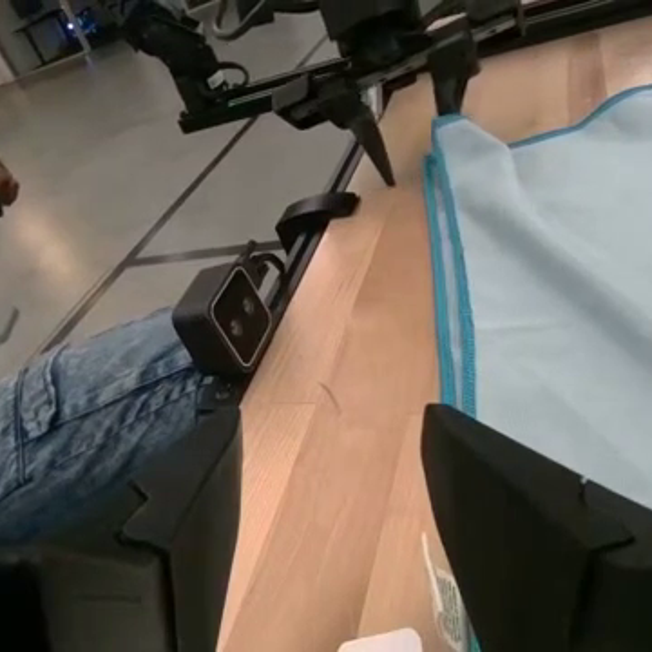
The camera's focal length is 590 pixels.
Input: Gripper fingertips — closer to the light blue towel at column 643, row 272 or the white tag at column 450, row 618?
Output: the white tag
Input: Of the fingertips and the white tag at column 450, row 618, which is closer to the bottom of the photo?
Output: the white tag at column 450, row 618
